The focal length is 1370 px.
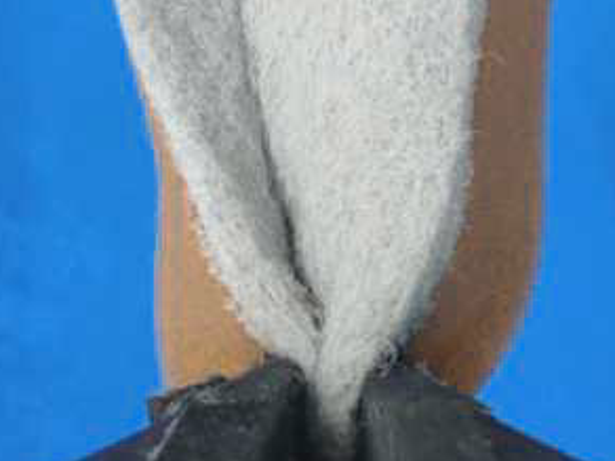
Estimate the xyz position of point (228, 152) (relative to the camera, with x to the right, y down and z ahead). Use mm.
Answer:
(-9, -9, 163)

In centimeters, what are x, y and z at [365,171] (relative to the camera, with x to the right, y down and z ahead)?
(0.7, -0.7, 15.8)

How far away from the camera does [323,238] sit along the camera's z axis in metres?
0.158

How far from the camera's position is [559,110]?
336 mm

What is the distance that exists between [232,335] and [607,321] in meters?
0.168

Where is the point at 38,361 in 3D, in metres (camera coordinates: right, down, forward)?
(-0.061, 0.030, 0.310)

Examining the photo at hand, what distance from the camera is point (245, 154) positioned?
0.163m

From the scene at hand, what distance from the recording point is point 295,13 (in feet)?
0.546

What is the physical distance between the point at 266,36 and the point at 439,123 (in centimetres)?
2.5

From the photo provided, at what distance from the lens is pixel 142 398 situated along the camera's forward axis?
0.304 metres

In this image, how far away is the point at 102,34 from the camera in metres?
0.352

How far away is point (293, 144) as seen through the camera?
16.3 centimetres

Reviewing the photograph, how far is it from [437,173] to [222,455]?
0.192 feet

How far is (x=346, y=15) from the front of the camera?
164 millimetres

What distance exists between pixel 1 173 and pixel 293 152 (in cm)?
18.6

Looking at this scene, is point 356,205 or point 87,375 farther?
point 87,375

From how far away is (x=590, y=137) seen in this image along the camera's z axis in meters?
0.332

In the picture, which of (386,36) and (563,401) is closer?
(386,36)

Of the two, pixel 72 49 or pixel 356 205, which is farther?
pixel 72 49
